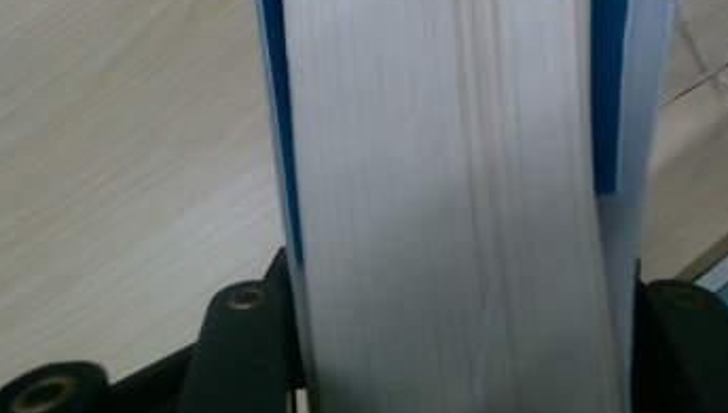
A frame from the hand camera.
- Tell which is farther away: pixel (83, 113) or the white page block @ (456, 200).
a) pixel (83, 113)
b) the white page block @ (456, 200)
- a)
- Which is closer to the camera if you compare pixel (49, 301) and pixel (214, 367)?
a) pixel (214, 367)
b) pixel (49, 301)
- a)
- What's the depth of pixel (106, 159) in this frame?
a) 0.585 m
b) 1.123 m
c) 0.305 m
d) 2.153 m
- c)
